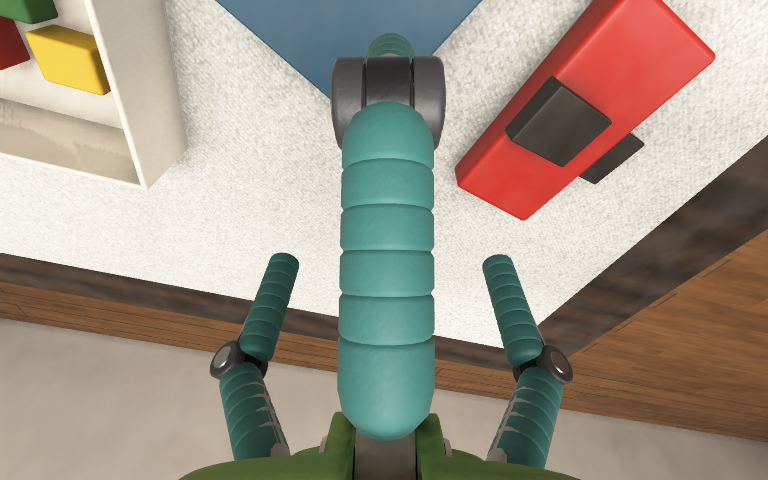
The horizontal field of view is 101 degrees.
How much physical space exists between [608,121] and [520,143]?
0.07 meters

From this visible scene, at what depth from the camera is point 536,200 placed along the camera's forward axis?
1.027 ft

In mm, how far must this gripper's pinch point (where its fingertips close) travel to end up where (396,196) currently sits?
91

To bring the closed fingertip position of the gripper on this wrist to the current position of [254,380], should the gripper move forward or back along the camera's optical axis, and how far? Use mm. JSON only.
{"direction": "back", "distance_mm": 24}

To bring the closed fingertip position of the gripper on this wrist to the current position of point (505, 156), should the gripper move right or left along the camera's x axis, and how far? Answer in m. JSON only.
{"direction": "right", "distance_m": 0.104}

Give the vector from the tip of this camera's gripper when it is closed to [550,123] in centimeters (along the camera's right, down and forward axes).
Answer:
(12.7, -8.0, 11.6)

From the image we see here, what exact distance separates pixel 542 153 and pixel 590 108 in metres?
0.04

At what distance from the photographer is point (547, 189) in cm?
30.4

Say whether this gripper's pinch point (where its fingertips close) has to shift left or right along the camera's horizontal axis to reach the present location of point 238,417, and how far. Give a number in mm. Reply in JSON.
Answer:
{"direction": "left", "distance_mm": 46}

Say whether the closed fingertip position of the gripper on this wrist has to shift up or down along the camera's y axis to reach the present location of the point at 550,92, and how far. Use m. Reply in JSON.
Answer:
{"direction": "up", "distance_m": 0.097}

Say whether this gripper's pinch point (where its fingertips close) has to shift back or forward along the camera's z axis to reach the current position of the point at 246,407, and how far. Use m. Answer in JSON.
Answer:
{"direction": "back", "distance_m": 0.035}

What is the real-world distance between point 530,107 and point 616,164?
0.377 ft

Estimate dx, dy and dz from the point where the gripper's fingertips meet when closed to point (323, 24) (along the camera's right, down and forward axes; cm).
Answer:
(-4.2, -13.1, 7.9)

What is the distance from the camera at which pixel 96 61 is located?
0.25 metres

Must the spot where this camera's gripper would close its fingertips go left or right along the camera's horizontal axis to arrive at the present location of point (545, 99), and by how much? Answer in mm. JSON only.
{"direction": "right", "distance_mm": 116}

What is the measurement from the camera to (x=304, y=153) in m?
0.33

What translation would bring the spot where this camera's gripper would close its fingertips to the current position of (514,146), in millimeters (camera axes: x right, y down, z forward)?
(109, -69, 142)

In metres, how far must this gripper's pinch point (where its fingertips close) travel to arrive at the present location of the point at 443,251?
0.30

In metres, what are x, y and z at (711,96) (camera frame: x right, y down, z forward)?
(0.278, -0.122, 0.272)

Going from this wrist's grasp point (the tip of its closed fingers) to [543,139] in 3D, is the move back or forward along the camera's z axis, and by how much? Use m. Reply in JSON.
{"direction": "forward", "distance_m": 0.127}
